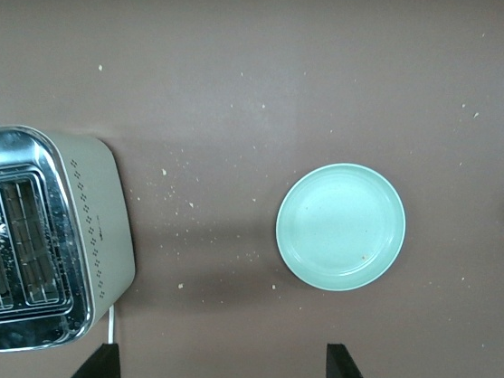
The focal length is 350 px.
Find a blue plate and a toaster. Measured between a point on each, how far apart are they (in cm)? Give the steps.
Blue plate: pixel (340, 225), depth ≈ 55.1 cm
Toaster: pixel (45, 261), depth ≈ 40.6 cm
Difference across the image ≈ 38.4 cm
Depth difference = 55.1 - 40.6 = 14.5 cm
Total distance = √(difference across the image² + depth difference²) = √(38.4² + 14.5²) = 41.0 cm
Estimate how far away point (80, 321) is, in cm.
39.0
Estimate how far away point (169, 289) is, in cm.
57.2
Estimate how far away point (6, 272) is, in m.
0.375
